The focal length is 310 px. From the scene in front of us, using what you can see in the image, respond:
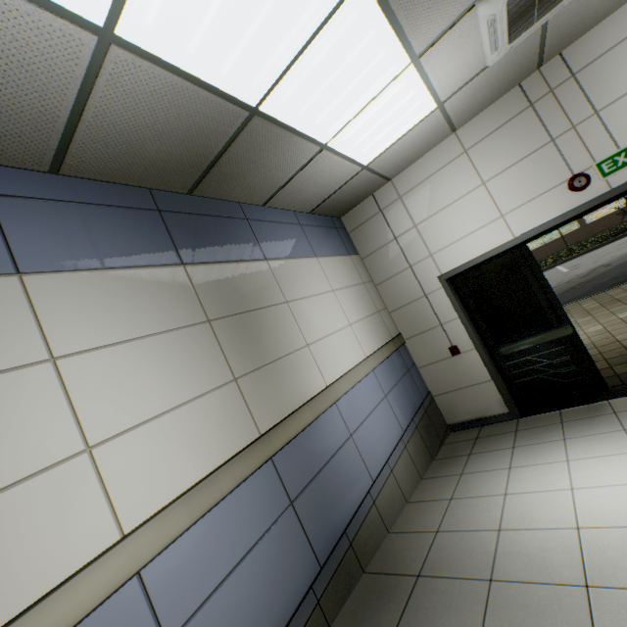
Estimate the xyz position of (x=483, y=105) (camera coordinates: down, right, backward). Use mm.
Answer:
(-2551, 2083, -3842)

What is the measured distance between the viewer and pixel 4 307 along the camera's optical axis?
5.17 ft

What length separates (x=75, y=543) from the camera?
142cm

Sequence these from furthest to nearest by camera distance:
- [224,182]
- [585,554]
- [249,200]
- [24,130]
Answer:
[249,200]
[224,182]
[585,554]
[24,130]

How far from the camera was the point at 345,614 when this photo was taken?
2170mm

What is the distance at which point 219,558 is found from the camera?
1816mm

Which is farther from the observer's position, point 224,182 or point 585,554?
point 224,182

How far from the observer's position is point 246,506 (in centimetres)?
206

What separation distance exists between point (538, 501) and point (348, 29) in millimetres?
3729

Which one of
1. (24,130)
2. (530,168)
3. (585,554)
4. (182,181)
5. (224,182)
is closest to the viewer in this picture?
(24,130)

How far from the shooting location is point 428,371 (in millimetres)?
4984

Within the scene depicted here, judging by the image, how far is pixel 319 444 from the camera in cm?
278

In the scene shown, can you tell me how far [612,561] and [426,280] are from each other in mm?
3534

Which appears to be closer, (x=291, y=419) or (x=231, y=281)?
(x=291, y=419)

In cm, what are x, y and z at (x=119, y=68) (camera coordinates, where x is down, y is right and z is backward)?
(-127, -100, -162)

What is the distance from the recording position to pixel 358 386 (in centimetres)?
361

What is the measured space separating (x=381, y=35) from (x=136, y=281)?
2406 millimetres

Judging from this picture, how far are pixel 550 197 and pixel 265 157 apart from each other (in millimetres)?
3448

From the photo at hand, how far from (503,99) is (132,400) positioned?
16.6 ft

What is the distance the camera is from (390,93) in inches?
111

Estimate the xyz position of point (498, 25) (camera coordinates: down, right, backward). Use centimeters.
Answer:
(-233, 150, -254)

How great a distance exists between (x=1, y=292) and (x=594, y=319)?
9.23 meters

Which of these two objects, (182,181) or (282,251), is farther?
(282,251)
